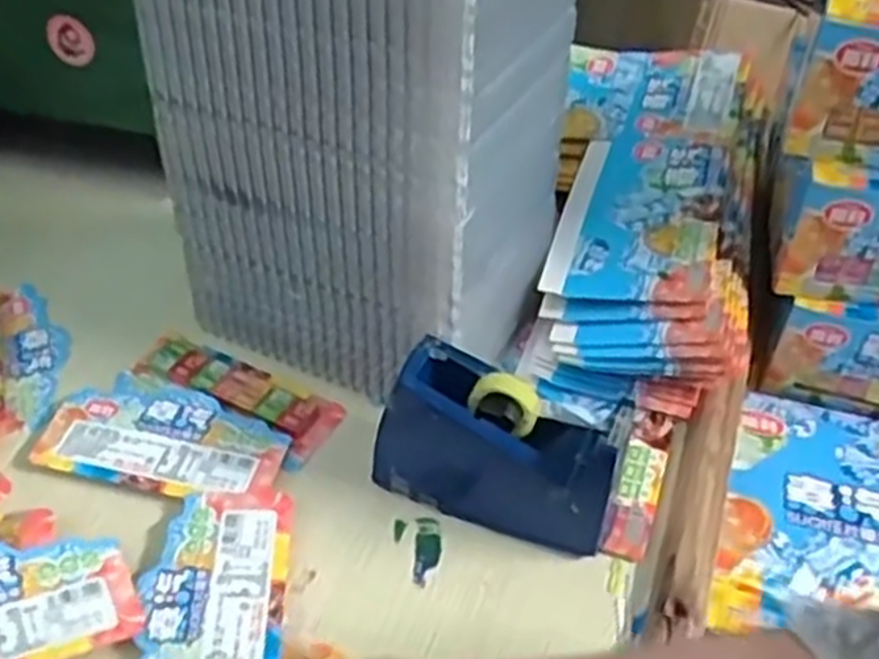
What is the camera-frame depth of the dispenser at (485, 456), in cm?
54.3
